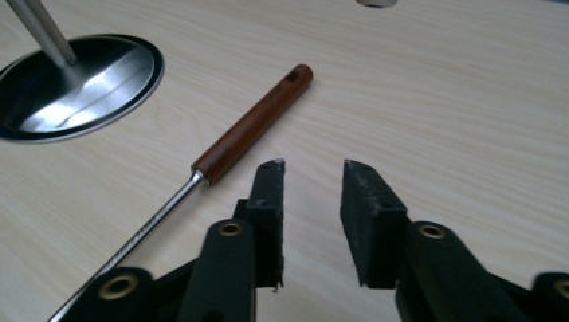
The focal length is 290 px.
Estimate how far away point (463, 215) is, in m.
0.17
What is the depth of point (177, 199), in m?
0.17
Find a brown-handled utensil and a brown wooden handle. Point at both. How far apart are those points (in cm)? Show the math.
Brown-handled utensil: at (212, 164), depth ≈ 17.6 cm
Brown wooden handle: at (234, 144), depth ≈ 18.7 cm
Difference in the image plane ≈ 1.7 cm
Depth difference = 18.7 - 17.6 = 1.1 cm
Distance = √(difference in the image plane² + depth difference²) = √(1.7² + 1.1²) = 2.0 cm
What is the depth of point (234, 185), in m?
0.18
